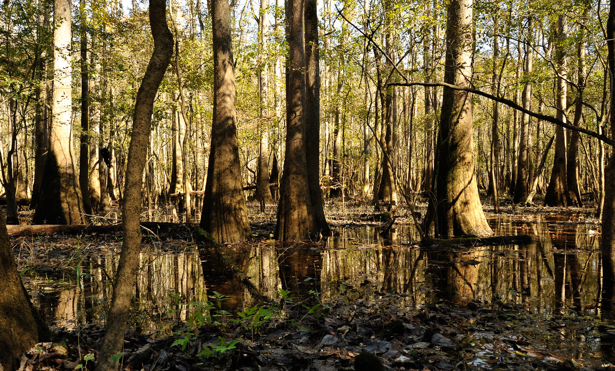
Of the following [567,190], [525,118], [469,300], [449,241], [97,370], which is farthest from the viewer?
[525,118]

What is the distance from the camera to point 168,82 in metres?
16.6

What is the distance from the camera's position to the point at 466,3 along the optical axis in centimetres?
908

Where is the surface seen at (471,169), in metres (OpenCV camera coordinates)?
(3.51, -0.35, 9.09)

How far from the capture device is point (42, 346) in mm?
2813

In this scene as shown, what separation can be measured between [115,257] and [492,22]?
9919 mm

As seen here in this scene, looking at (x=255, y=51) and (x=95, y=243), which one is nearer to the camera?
(x=95, y=243)

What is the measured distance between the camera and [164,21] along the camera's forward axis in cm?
277

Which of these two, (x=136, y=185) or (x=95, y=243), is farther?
(x=95, y=243)

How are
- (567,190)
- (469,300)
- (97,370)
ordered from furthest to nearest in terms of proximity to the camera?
(567,190) > (469,300) > (97,370)

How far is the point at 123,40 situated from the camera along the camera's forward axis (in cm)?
1684

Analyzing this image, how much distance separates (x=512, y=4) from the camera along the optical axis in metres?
10.2

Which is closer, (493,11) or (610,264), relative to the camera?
(610,264)

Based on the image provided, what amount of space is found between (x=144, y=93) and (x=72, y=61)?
37.9 ft

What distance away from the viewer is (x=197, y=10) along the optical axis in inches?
870

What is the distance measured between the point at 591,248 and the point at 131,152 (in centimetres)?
885

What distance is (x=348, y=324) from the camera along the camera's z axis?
151 inches

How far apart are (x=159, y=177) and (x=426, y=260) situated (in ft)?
79.7

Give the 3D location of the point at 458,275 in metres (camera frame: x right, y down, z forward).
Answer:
(2.21, 1.32, 6.19)

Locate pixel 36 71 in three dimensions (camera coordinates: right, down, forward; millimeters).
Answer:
(-7788, -3278, 12402)

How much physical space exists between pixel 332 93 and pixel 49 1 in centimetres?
1700

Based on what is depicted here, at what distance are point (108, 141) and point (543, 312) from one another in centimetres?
1711

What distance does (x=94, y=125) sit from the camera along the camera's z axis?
17.9 meters
